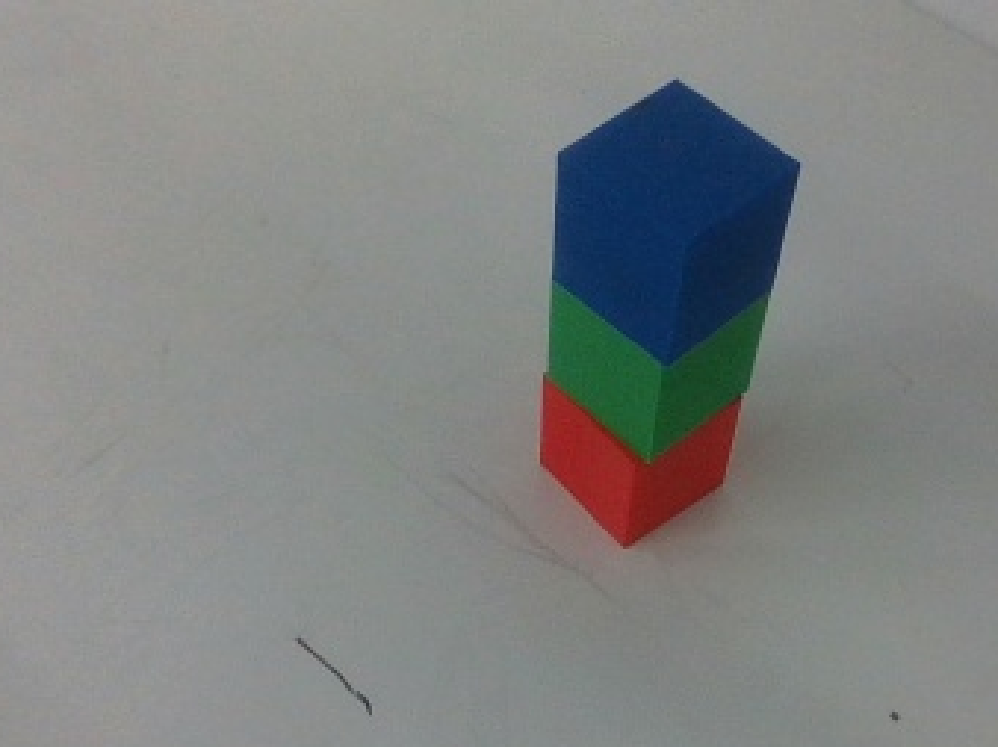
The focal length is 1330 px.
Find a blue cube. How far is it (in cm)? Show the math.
Location: (677, 181)
Edge pixels: (575, 144), (767, 291)
Size in the image = √((767 − 575)² + (291 − 144)²) = 242 px
Physical size ≈ 7.3 cm
Depth = focal length × physical size ÷ size in the image = 1330 × 7.3 ÷ 242 = 40.1 cm
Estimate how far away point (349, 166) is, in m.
0.586
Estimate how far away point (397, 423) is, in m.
0.508
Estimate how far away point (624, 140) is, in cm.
37.8
